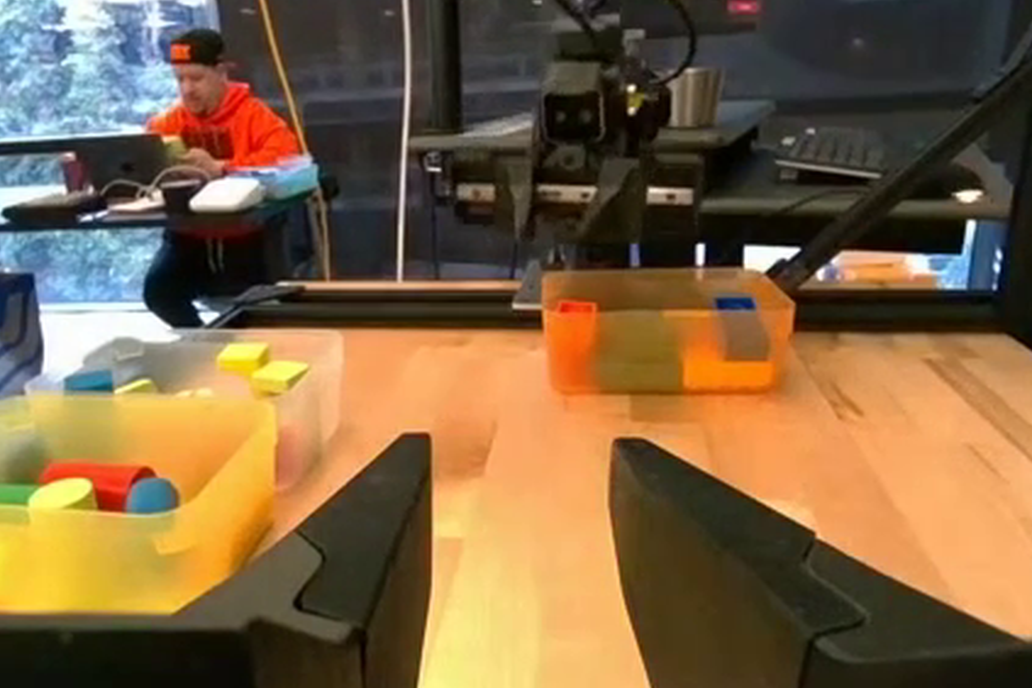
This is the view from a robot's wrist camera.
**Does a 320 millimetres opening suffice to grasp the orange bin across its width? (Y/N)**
Y

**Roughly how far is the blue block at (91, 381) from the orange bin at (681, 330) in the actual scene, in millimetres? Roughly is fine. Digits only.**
418

